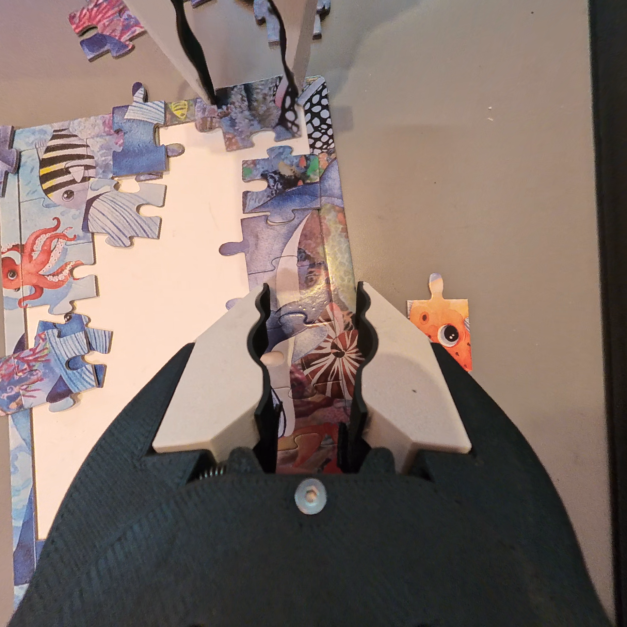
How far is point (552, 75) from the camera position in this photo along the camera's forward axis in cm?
15.6

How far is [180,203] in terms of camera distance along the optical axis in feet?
0.536

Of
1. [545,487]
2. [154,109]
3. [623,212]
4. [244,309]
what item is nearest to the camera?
[545,487]

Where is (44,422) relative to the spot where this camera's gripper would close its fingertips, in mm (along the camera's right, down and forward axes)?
(-161, 80, 6)

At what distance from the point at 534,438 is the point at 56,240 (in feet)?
0.992

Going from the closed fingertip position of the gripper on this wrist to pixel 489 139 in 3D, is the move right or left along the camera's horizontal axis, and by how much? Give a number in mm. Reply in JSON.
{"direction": "right", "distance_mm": 104}

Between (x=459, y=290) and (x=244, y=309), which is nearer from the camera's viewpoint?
(x=244, y=309)

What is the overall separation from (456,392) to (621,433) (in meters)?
0.138

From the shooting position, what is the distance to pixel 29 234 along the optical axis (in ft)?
0.546

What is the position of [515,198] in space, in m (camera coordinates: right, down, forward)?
(0.117, -0.067, 0.152)

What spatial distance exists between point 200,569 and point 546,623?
0.164 feet

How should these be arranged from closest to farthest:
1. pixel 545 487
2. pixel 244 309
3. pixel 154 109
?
1. pixel 545 487
2. pixel 244 309
3. pixel 154 109

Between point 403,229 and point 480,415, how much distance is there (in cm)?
11.5

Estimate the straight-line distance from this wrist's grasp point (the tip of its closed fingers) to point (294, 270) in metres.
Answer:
0.016

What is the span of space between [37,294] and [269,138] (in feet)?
0.567

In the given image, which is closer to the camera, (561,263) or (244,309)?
(244,309)

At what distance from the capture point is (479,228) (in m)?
0.152

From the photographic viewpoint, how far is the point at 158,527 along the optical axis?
0.148 feet

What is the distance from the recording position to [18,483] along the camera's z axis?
0.155 metres

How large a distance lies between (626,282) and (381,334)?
0.471ft

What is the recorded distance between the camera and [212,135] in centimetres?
16.5

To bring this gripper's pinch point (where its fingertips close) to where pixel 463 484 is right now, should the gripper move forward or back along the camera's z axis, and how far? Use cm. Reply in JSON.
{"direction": "back", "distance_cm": 9.7}

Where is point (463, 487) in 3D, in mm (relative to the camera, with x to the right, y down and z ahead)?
(31, 35, 54)

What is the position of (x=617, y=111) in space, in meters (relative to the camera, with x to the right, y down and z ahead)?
(0.166, -0.110, 0.143)

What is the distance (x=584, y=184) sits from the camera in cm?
15.1

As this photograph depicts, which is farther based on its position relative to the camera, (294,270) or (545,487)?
(294,270)

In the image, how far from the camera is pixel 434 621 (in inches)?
1.43
